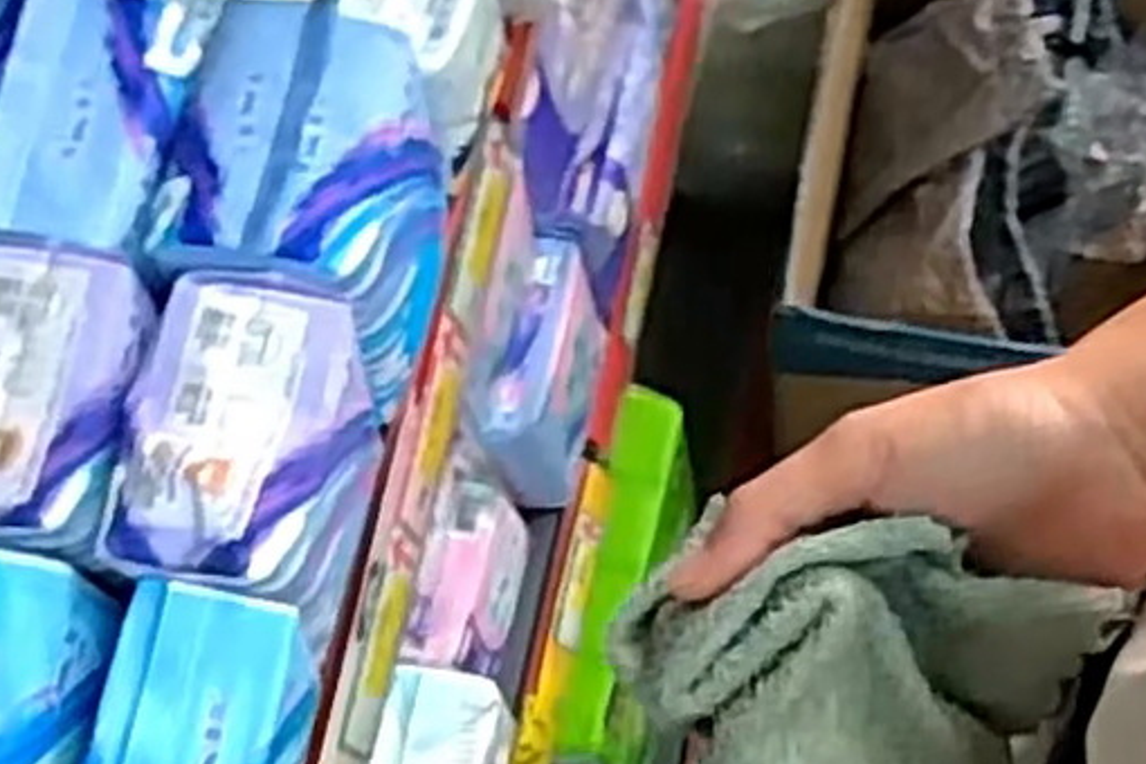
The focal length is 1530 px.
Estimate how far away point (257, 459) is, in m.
0.464
